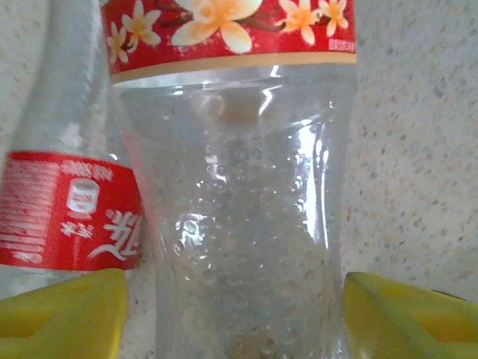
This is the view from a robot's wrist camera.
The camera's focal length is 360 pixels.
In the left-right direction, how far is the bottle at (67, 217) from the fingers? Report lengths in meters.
Just about 0.066 m left.
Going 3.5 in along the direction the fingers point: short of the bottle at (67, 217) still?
no
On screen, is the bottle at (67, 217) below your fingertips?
No.
